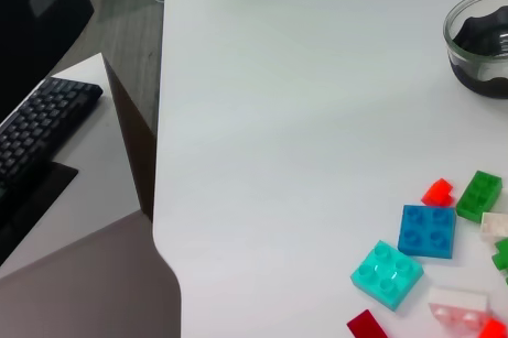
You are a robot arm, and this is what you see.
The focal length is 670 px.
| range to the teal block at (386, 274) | 40.1 cm. |
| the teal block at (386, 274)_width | 3.2 cm. |
